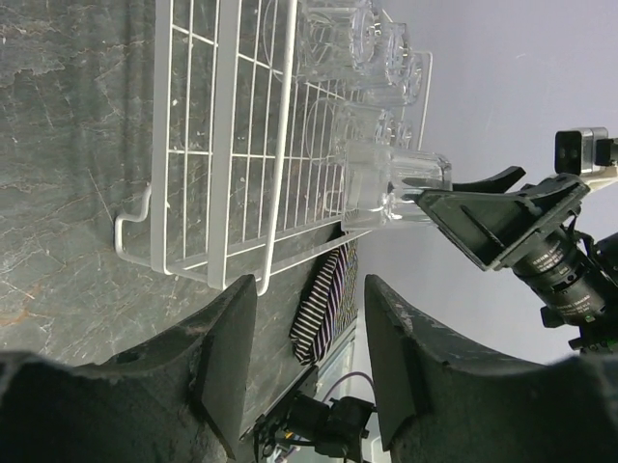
Estimate the camera's range to the held cup at x=386, y=184. 317 millimeters.
Tell me if the spot at x=103, y=199 is nearer to the camera than 140 millimeters. Reply YES or NO. NO.
Depth reading at the rack at x=242, y=145? 416 millimeters.
Determine whether the spot at x=15, y=255 is positioned farther from the camera than the spot at x=248, y=346. Reply YES or NO. YES.
Which is the far one, the spot at x=70, y=202 or the spot at x=581, y=320? The spot at x=581, y=320.
I want to know how far the spot at x=445, y=340 is from the camera. 84 millimeters.
